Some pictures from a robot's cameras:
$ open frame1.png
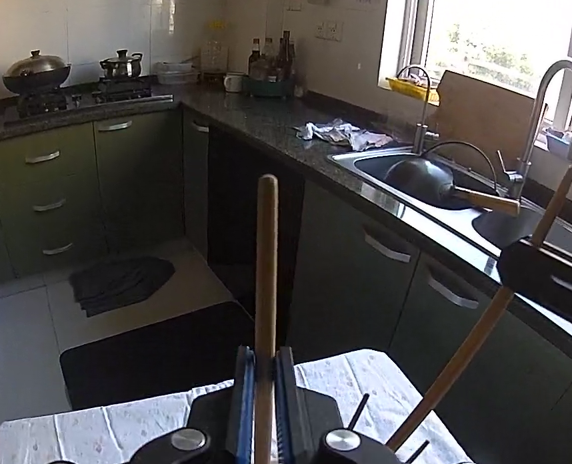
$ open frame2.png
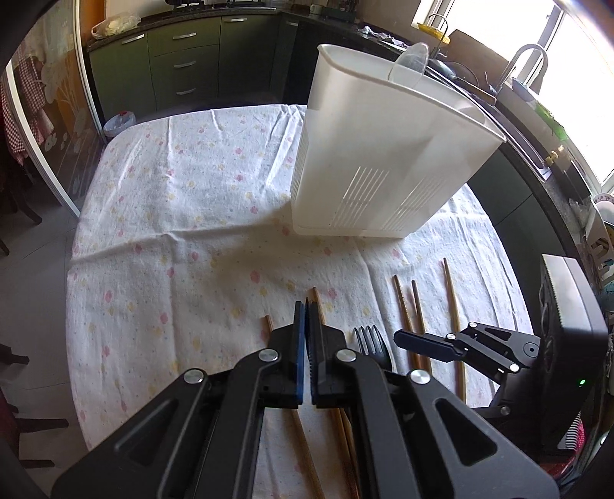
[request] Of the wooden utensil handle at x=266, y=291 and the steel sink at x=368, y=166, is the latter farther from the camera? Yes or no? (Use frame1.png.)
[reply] Yes.
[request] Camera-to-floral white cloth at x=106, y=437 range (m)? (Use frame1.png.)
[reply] 0.416 m.
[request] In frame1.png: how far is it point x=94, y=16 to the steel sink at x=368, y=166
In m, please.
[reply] 1.646 m.
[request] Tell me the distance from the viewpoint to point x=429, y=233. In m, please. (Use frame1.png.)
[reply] 0.782 m.
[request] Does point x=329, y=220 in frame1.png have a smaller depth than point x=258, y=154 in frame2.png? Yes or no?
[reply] No.
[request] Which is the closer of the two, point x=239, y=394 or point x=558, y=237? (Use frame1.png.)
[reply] Point x=239, y=394.
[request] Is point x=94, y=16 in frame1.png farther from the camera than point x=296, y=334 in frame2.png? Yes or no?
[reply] Yes.
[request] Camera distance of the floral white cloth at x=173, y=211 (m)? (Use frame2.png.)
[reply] 0.207 m.
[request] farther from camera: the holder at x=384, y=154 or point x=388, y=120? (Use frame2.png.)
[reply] The holder at x=384, y=154.
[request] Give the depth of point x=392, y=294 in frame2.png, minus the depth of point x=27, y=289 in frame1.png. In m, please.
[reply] -1.441 m.
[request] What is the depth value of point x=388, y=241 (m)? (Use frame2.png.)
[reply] 0.243 m.
